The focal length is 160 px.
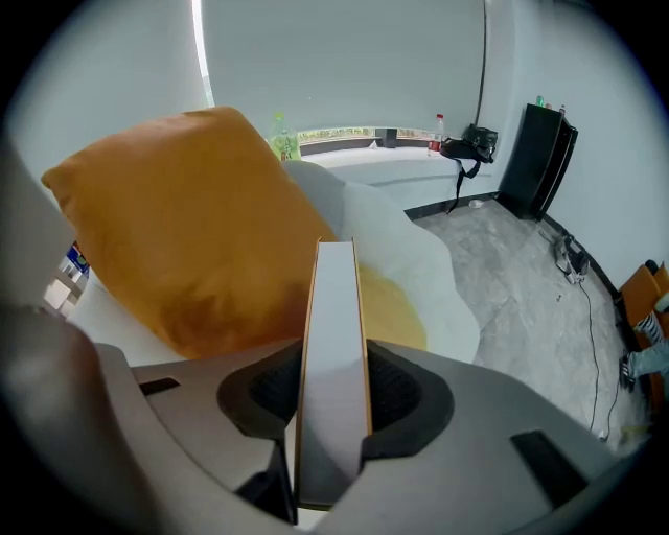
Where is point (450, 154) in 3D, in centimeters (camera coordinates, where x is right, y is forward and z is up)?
(64.1, 68.2, 61.4)

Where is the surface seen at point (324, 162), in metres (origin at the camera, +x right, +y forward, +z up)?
(-0.048, 0.567, 0.395)

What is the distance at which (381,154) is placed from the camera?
649 millimetres

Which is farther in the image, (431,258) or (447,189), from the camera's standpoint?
(447,189)

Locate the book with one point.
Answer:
[331,334]

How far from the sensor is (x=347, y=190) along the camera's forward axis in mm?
458

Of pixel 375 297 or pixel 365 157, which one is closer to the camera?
pixel 375 297

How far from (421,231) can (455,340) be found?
12.07 inches

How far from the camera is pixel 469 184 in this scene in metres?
0.846

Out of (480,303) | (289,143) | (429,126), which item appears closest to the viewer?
(289,143)

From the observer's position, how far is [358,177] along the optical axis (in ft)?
1.872

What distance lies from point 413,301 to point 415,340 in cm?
9.6

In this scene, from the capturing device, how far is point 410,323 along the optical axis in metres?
0.315

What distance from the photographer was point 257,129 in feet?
1.539

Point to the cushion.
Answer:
[178,221]

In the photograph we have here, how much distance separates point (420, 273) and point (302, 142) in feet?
2.409

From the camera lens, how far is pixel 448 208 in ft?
3.030

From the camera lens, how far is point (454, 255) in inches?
27.19

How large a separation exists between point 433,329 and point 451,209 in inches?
37.72
